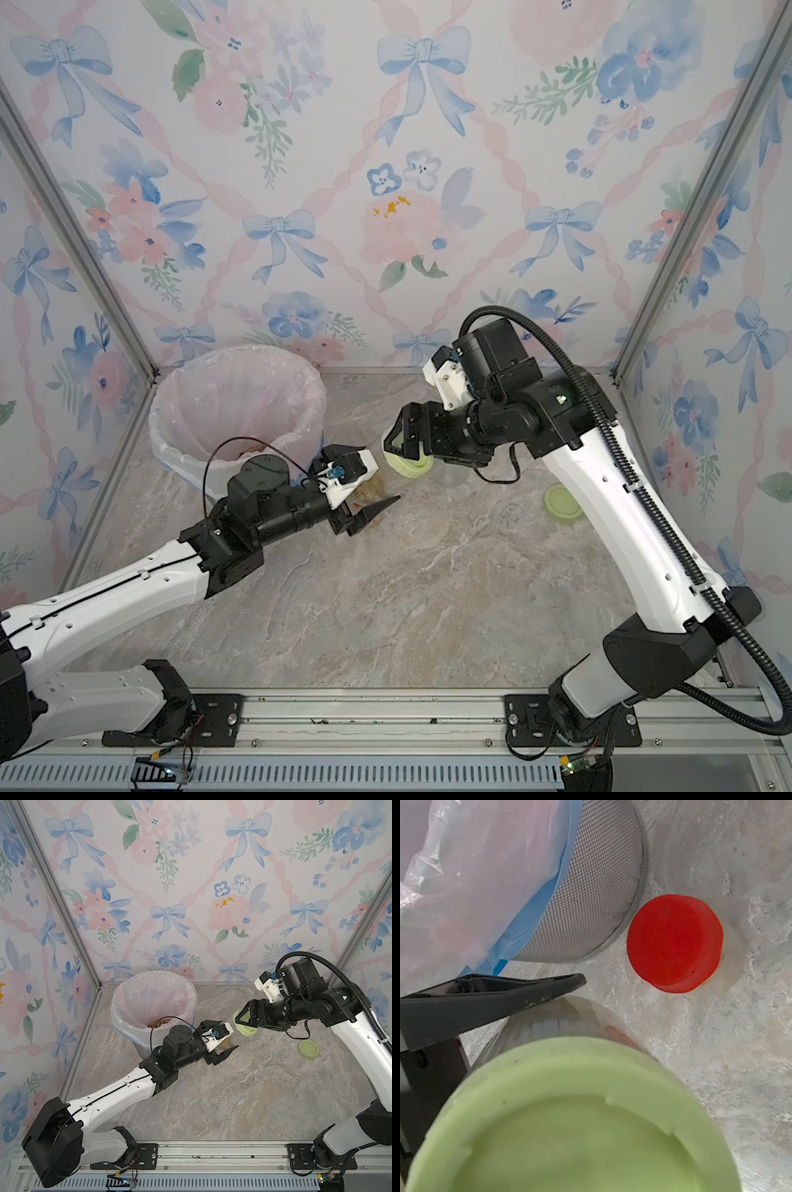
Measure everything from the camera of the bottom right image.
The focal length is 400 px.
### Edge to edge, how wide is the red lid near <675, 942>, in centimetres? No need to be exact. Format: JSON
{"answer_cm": 7}

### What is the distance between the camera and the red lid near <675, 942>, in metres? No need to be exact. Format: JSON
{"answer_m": 0.30}

